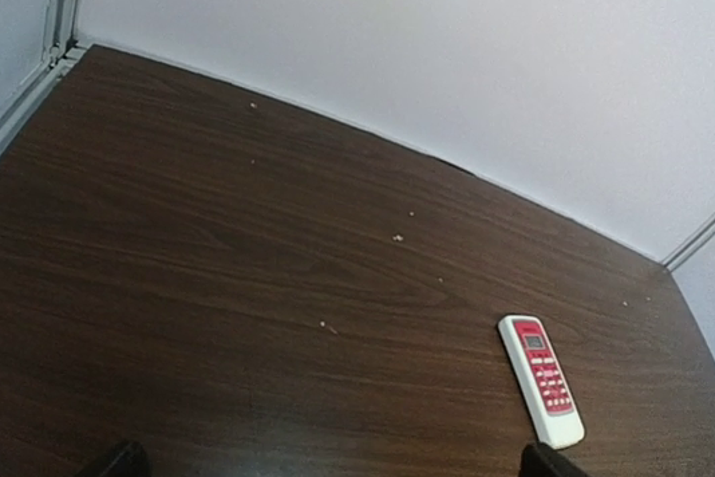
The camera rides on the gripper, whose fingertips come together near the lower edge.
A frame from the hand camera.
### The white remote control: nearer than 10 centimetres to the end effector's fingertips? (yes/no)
No

